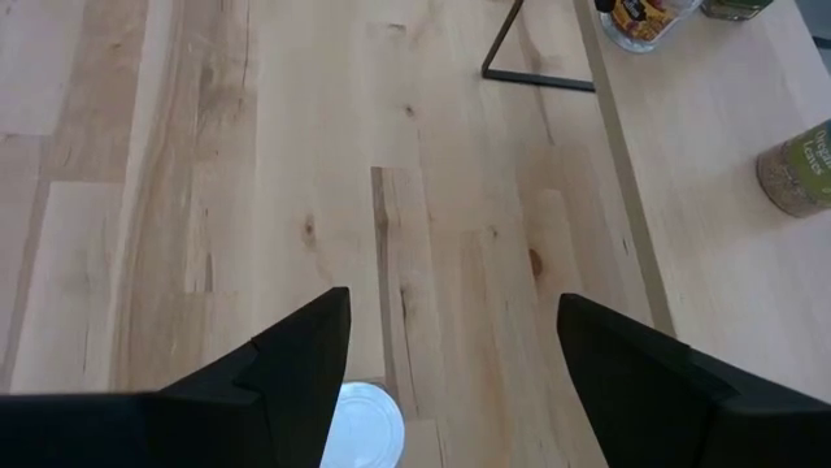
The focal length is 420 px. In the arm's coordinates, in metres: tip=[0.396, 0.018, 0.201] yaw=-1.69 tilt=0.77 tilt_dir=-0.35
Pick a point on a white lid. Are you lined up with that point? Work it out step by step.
White lid: at (364, 425)
Where the gripper would land if lowered straight down: (369, 371)
Gap right in the image ≈ -0.012 m
Gap up in the image ≈ -0.031 m
Image right, in the arm's axes = (cos(yaw), sin(yaw)) = (cos(-1.69), sin(-1.69)) = (-0.119, -0.993)
Image up, in the arm's axes = (-sin(yaw), cos(yaw)) = (0.993, -0.119)
Move = gap right × image right + gap up × image up = -0.012 × (-0.119, -0.993) + (-0.031) × (0.993, -0.119) = (-0.029, 0.016) m
Goal = tip + move = (0.396, 0.018) + (-0.029, 0.016) = (0.367, 0.034) m
Length of the move = √((-0.029)² + 0.016²) = 0.033 m
Lined up (within 0.02 m)? 0.033 ≥ 0.02, so no
